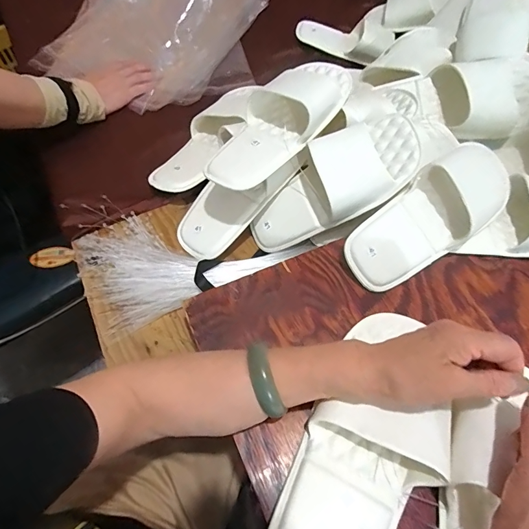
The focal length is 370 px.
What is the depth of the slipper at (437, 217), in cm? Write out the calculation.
Edge pixels: (355, 277), (500, 160)
Actual size parallel to the image plane ≈ 21.5 cm
Apparent size = √((500 − 355)² + (277 − 160)²) = 186 px
Distance = focal length × actual size ÷ apparent size = 370 × 21.5 ÷ 186 = 42.8 cm
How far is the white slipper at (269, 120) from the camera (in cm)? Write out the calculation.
Edge pixels: (210, 181), (338, 66)
Actual size parallel to the image plane ≈ 21.1 cm
Apparent size = √((338 − 210)² + (181 − 66)²) = 172 px
Distance = focal length × actual size ÷ apparent size = 370 × 21.1 ÷ 172 = 45.4 cm
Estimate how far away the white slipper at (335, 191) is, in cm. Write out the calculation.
Edge pixels: (250, 225), (420, 149)
Actual size parallel to the image plane ≈ 22.8 cm
Apparent size = √((420 − 250)² + (225 − 149)²) = 186 px
Distance = focal length × actual size ÷ apparent size = 370 × 22.8 ÷ 186 = 45.4 cm
